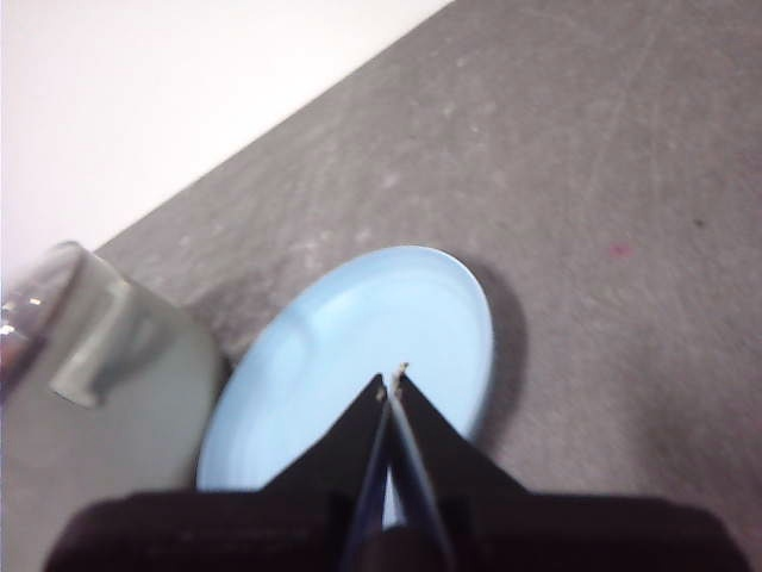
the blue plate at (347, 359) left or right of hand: left
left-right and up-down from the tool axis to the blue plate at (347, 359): left by 28 millimetres, down by 99 millimetres
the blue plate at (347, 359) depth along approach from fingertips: 192 millimetres
